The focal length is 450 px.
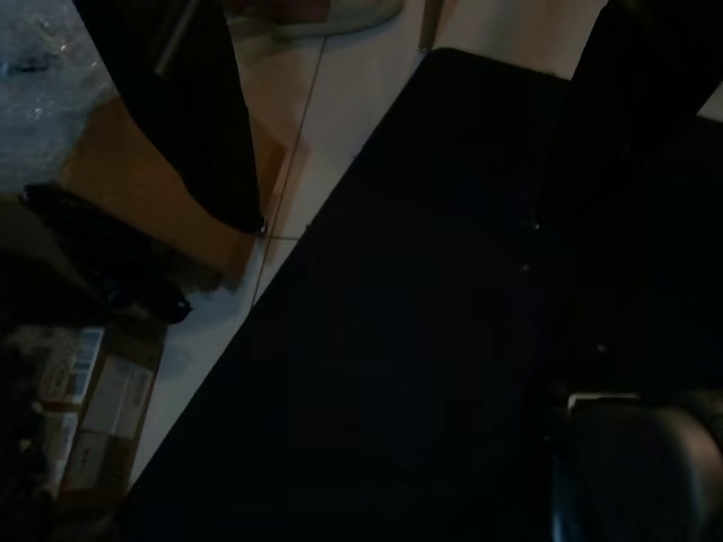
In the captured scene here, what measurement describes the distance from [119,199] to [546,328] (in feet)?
1.841

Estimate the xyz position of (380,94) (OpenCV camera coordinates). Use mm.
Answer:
(35, -362, 875)

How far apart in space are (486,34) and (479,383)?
2.327 feet

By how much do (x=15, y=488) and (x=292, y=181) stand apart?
22.95 inches

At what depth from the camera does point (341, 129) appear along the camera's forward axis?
0.846m

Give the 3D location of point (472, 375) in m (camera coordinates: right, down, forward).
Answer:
(0.147, 0.129, 0.596)

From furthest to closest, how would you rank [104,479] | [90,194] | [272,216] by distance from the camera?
1. [272,216]
2. [104,479]
3. [90,194]

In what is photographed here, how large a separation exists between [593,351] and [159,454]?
2.007 feet

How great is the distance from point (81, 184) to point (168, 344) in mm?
309

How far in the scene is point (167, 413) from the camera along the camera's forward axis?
2.150 feet

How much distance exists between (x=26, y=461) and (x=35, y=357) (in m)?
0.128

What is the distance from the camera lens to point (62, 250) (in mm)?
536

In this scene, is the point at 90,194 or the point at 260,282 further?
the point at 260,282

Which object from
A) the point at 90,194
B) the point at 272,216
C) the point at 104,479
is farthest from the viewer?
the point at 272,216

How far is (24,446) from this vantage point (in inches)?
21.33

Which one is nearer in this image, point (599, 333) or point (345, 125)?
point (599, 333)

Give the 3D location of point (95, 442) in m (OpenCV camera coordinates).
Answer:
(-0.358, 0.220, 0.594)

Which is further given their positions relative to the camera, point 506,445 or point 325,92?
point 325,92

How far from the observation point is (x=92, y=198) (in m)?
0.478

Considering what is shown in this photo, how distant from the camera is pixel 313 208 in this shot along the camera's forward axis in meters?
0.770

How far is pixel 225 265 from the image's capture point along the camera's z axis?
2.140ft

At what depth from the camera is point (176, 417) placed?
0.652 m

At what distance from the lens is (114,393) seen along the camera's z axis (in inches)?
24.58
